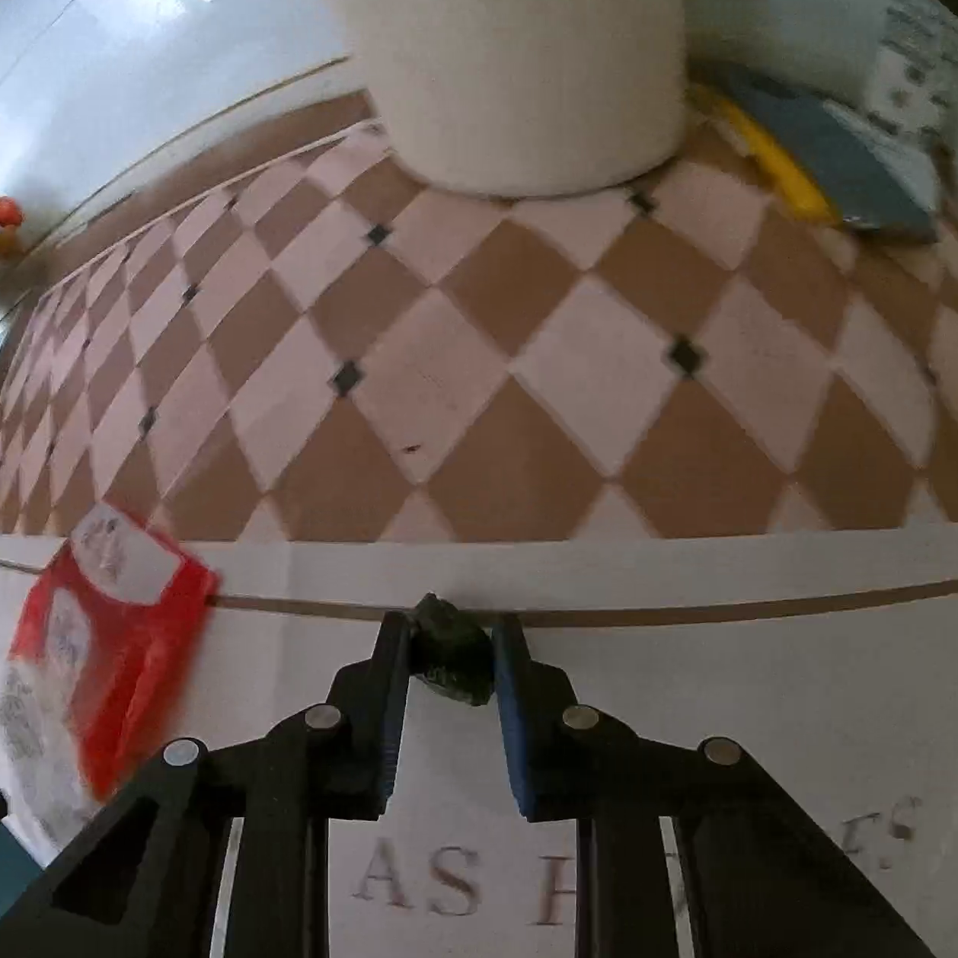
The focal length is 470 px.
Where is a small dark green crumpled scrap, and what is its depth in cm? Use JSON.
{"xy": [454, 651], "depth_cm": 11.1}
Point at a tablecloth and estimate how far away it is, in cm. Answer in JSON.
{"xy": [758, 661], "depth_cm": 9.8}
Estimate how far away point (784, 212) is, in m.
0.124
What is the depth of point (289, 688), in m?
0.131
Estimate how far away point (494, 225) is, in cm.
15.5
